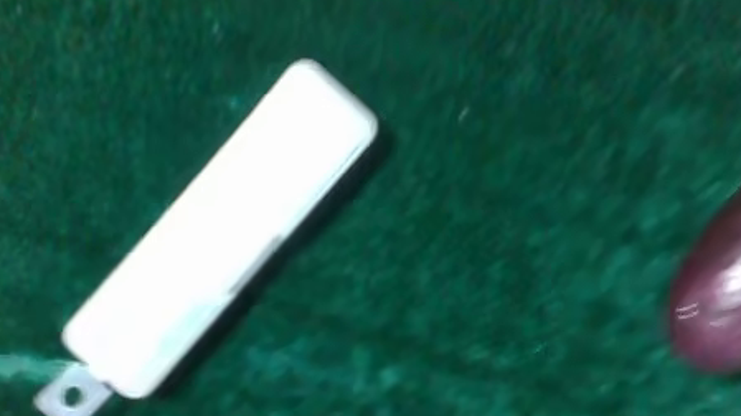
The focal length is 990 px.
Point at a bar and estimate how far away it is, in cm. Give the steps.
Location: (221, 231)
Opposite edges: (159, 219), (240, 290)
Apparent size = sqrt((240 - 159)^2 + (290 - 219)^2) = 108 px
Real size: about 3.6 cm
Distance from the camera = focal length * real size / apparent size = 990 * 3.6 / 108 = 33.0 cm
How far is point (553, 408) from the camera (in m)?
0.351
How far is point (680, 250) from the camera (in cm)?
34.3
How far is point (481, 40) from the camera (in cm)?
33.8
